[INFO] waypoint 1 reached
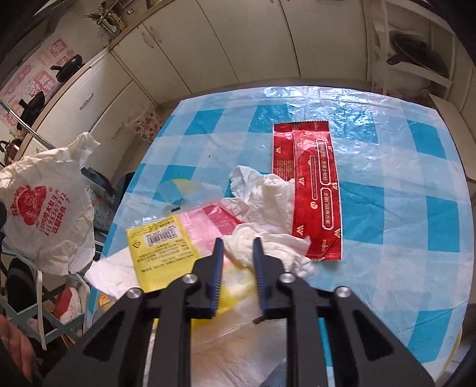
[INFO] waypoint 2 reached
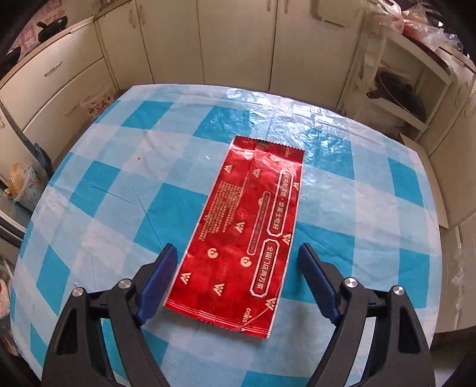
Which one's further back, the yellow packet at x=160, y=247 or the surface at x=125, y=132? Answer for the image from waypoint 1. The surface at x=125, y=132.
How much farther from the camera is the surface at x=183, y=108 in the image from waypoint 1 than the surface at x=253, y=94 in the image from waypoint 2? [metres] 0.105 meters.
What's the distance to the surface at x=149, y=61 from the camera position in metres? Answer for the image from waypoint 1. Approx. 0.832 meters.
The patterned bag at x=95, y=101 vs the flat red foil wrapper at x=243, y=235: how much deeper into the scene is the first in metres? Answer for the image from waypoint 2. Approx. 0.515 meters.
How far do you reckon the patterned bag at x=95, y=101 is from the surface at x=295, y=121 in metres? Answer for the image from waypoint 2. Approx. 1.034 meters.
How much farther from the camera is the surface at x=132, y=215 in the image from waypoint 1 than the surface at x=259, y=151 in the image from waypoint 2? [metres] 0.081 meters.
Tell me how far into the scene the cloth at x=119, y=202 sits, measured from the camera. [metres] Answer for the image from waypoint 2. Approx. 0.135 meters.
